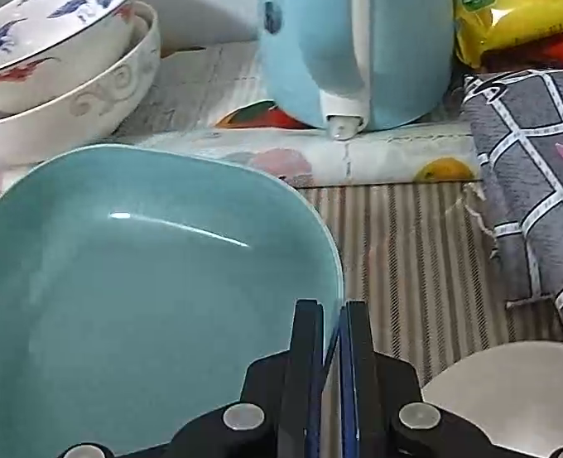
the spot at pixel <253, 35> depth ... 47.0 centimeters
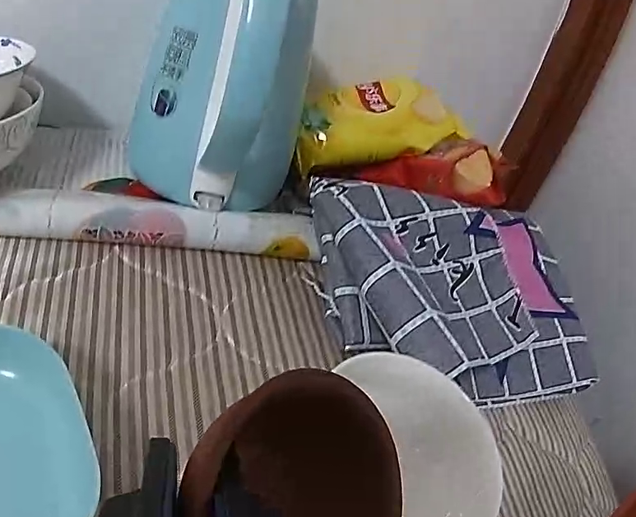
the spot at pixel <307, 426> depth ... 12.0 centimeters
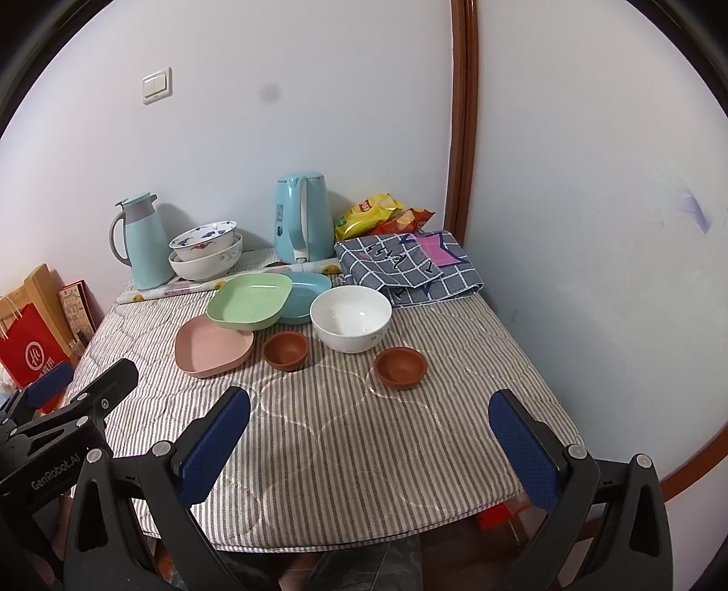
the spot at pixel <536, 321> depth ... 53.4 centimeters
